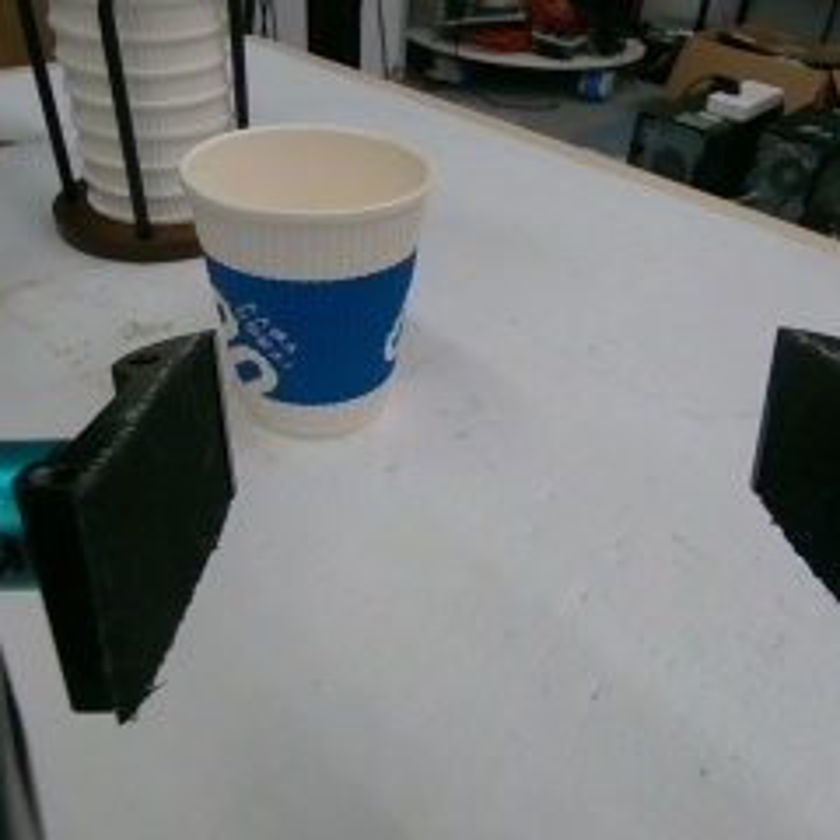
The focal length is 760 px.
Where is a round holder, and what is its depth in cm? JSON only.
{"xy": [110, 239], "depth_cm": 36.6}
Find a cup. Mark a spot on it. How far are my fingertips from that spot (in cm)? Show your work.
Where the fingertips would meet: pixel (494, 463), depth ≈ 11.2 cm
Cup: pixel (306, 194), depth ≈ 28.0 cm
Forward = object depth - fingertip depth = 28.0 - 11.2 = 16.8 cm
Right of the fingertips ≈ -5.6 cm
Down from the fingertips ≈ -8.9 cm
Total distance = √(forward² + right² + down²) = √(16.8² + (-5.6)² + (-8.9)²) = 19.8 cm
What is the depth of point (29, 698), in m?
0.19
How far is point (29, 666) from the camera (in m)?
0.20
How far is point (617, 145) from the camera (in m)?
2.63
